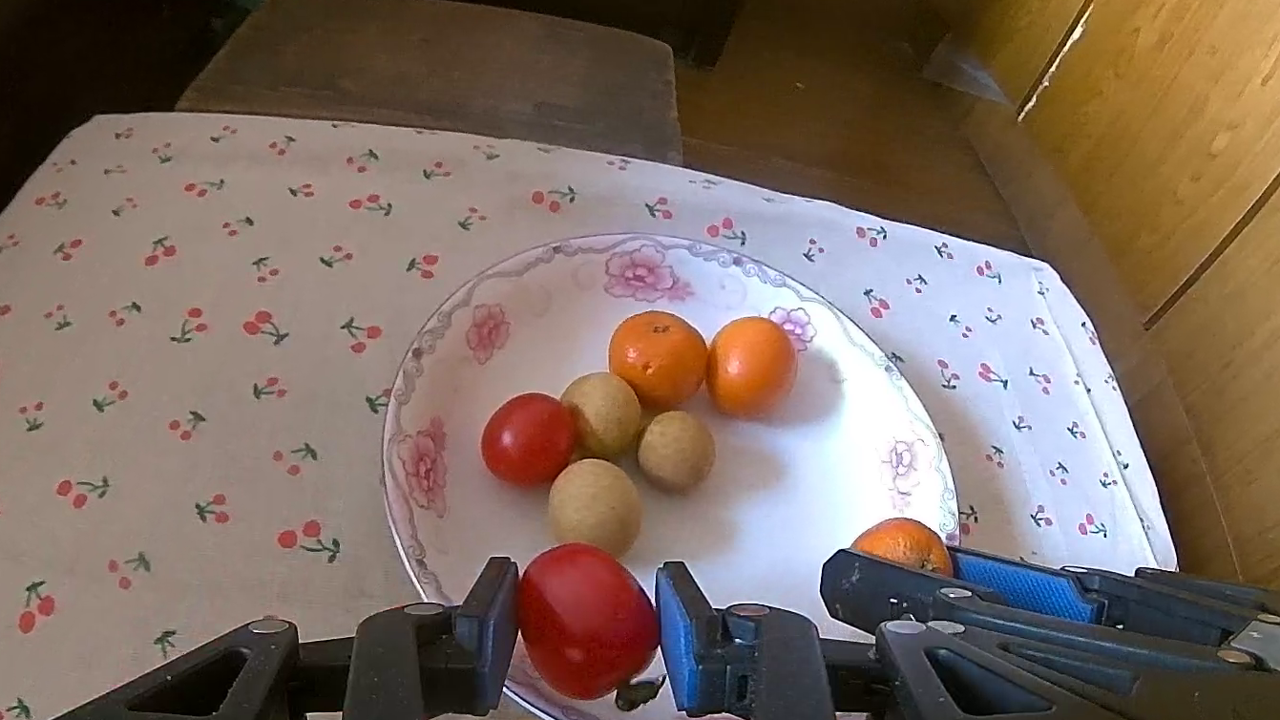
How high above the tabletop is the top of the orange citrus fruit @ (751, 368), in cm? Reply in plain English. It reaches 3.3 cm.
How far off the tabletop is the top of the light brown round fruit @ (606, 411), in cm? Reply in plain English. It reaches 2.5 cm.
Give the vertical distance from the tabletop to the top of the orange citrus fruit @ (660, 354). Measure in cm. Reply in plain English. Its top is 3.0 cm up.
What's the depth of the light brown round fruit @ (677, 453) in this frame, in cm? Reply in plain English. Around 21.8 cm.
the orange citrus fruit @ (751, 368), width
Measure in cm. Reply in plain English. I'd say 3.1 cm.
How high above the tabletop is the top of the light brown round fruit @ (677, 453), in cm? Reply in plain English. Its top is 2.3 cm up.
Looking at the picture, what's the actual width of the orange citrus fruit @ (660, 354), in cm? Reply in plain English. Looks like 3.3 cm.
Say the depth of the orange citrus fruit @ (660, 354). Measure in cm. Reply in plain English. Estimated at 22.8 cm.
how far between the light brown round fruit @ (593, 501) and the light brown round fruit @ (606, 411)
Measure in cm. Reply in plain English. Around 3.1 cm, point to point.
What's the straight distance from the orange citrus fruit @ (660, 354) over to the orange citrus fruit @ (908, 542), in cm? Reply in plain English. Looks like 9.7 cm.
